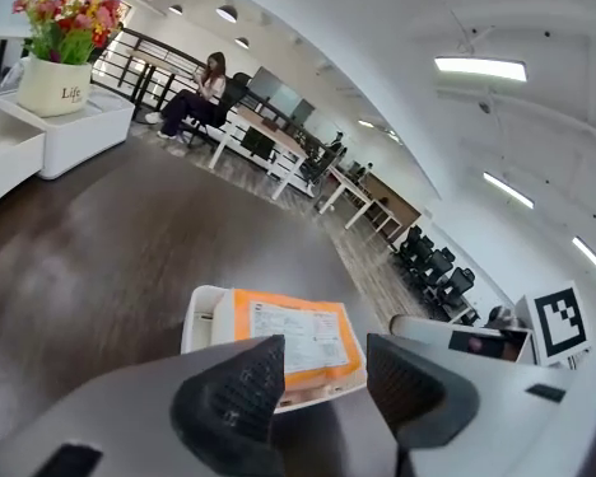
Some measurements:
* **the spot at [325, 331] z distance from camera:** 0.23 m
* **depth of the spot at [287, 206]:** 2.72 m
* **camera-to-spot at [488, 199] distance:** 3.41 m
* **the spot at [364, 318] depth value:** 0.41 m
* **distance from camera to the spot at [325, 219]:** 3.35 m
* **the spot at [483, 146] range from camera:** 2.70 m
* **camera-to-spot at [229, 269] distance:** 0.31 m
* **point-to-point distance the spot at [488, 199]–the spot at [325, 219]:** 4.31 m
